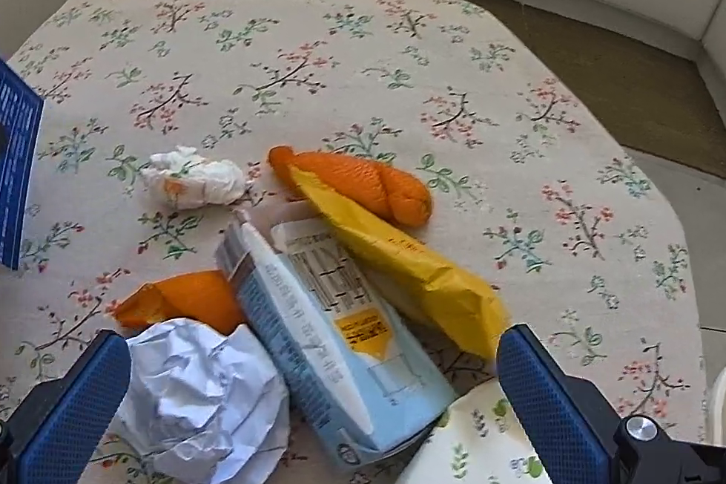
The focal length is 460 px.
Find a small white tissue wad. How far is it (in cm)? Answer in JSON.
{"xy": [196, 180], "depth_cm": 24.4}
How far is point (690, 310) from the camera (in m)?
0.211
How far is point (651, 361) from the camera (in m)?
0.195
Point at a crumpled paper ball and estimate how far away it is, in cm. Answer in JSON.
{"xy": [204, 407], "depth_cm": 13.0}
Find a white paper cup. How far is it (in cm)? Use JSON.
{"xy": [479, 481], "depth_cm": 14.1}
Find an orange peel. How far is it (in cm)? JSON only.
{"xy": [366, 180], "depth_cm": 24.4}
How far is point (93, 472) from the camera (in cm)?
17.5
